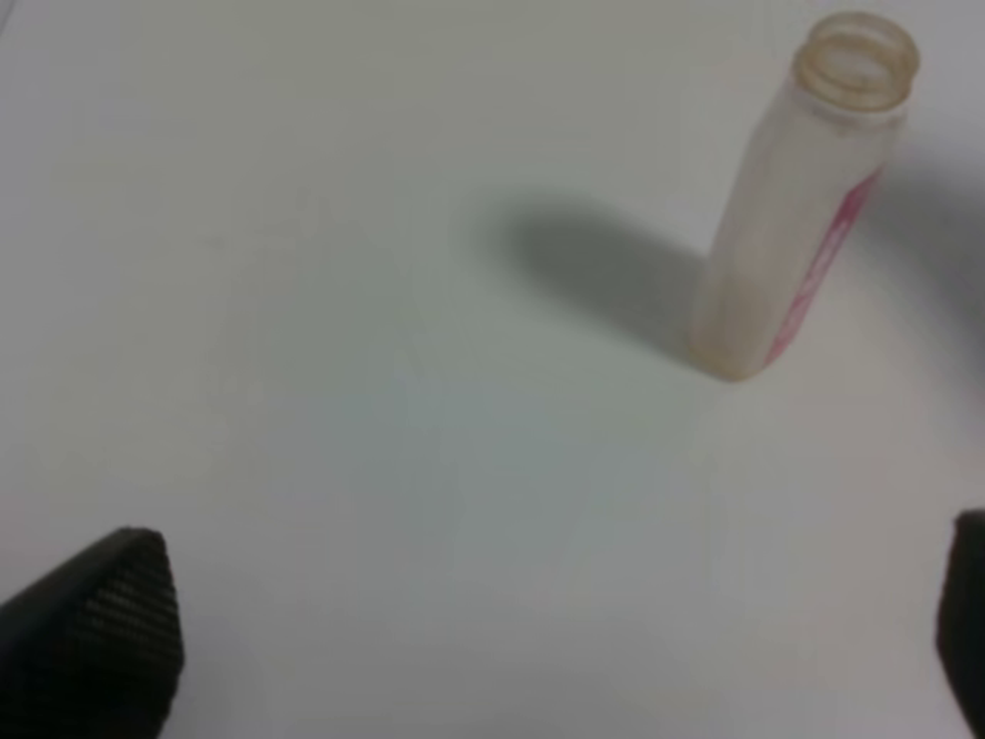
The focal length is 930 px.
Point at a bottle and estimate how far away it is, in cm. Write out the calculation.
Location: (822, 142)
Opposite edges: (742, 165), (851, 222)
Apparent size = √((851 - 742)² + (222 - 165)²) = 123 px
True size ≈ 4.4 cm
Distance = focal length · true size / apparent size = 930 · 4.4 / 123 = 33.3 cm
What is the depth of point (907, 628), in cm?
34.6
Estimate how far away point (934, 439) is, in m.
0.399
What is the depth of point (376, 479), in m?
0.370
